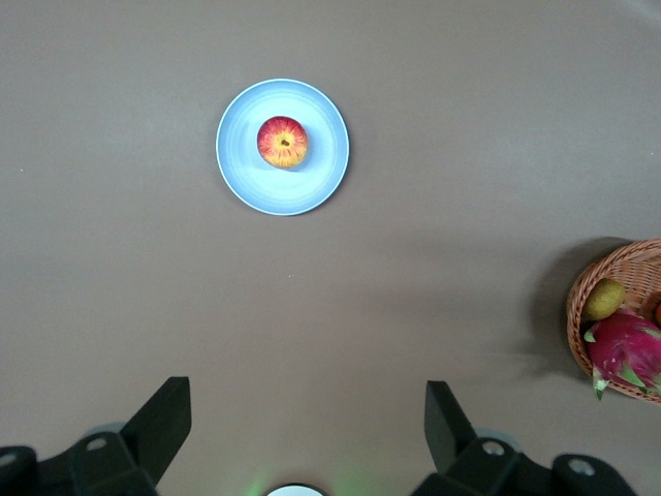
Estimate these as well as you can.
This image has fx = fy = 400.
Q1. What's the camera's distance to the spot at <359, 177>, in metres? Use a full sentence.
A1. The spot at <359, 177> has a depth from the camera of 0.629 metres.

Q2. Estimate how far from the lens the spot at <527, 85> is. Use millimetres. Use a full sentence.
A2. Looking through the camera, the spot at <527, 85> is about 606 millimetres away.

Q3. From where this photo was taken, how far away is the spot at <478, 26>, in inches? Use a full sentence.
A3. The z-distance from the camera to the spot at <478, 26> is 23.3 inches.

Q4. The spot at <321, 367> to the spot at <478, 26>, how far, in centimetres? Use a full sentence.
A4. The distance from the spot at <321, 367> to the spot at <478, 26> is 59.1 centimetres.

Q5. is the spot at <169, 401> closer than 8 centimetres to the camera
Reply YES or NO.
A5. NO

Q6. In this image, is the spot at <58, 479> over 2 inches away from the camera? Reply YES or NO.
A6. YES

